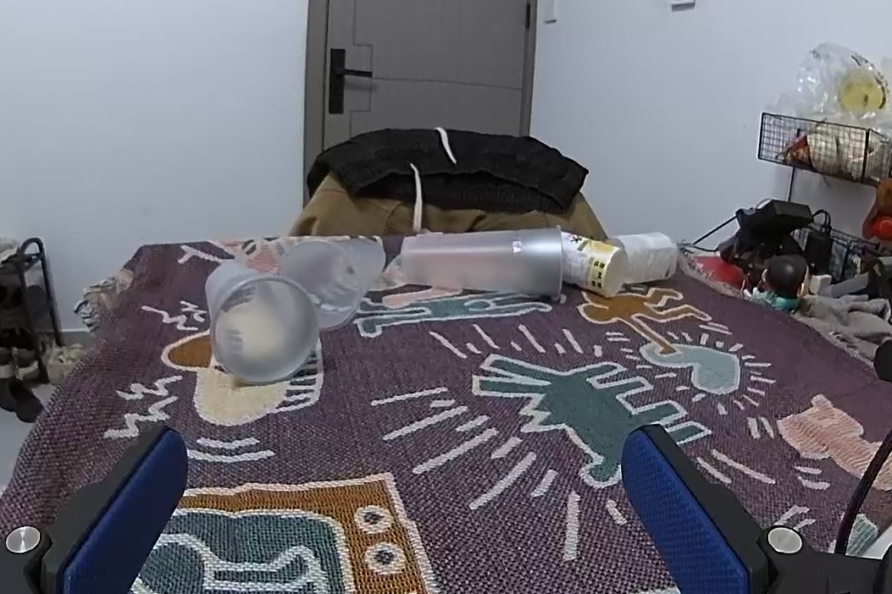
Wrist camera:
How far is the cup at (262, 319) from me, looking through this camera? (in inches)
15.0 inches
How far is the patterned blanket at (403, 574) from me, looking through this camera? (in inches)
8.9 inches
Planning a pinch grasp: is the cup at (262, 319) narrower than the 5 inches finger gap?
yes
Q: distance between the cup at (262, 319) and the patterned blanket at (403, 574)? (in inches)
8.6 inches
